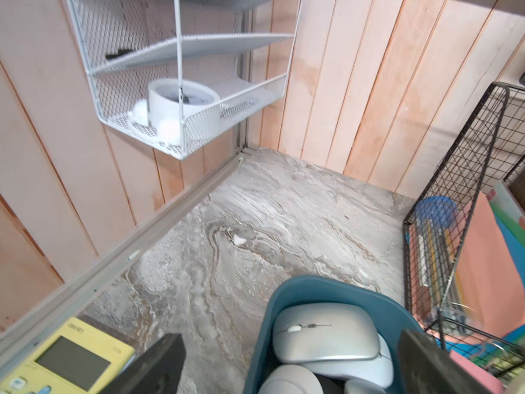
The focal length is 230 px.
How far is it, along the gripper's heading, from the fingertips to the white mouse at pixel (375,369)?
7.6 centimetres
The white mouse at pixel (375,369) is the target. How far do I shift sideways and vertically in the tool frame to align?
Right: 8.5 centimetres / down: 15.2 centimetres
